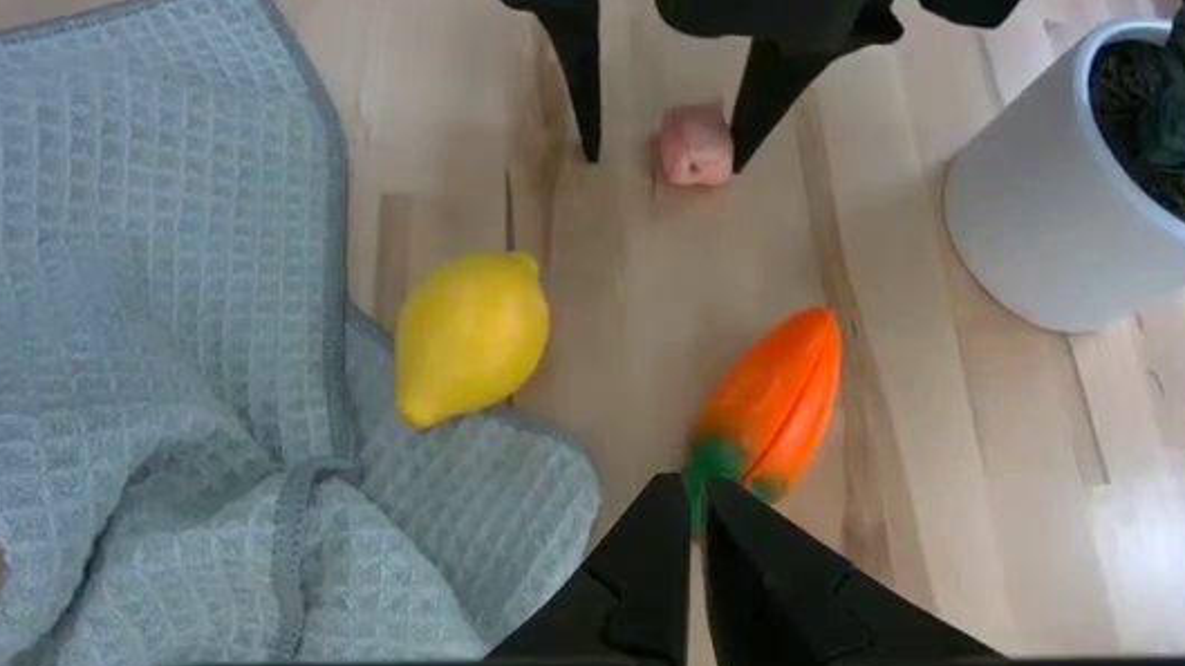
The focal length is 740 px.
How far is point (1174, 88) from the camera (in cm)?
22.2
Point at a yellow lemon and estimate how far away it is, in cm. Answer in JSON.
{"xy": [473, 324], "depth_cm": 21.0}
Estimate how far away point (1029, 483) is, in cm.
27.5
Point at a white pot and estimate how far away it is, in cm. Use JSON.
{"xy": [1076, 247], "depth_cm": 25.9}
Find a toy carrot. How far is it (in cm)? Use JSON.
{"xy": [762, 420], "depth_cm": 22.0}
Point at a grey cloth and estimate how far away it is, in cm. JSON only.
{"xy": [229, 521], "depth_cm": 15.9}
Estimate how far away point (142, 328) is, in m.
0.186
